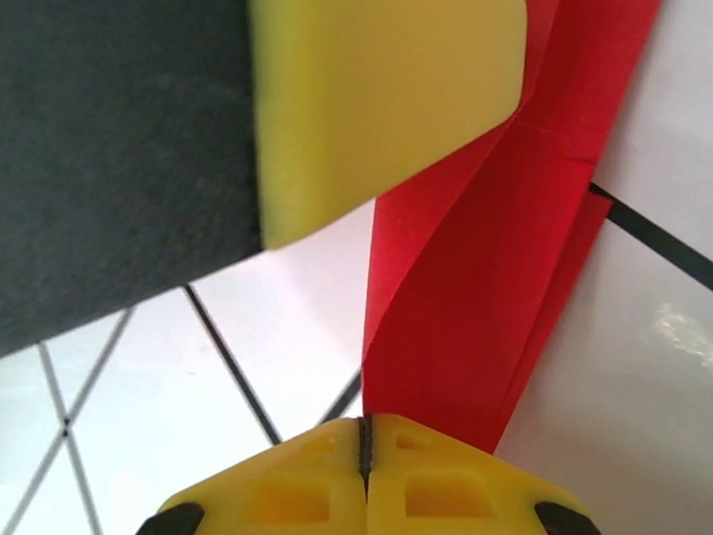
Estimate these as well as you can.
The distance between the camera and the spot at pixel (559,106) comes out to ten centimetres.
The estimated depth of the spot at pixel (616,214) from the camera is ten centimetres.
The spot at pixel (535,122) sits ten centimetres from the camera.
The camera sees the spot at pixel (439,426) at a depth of eleven centimetres.
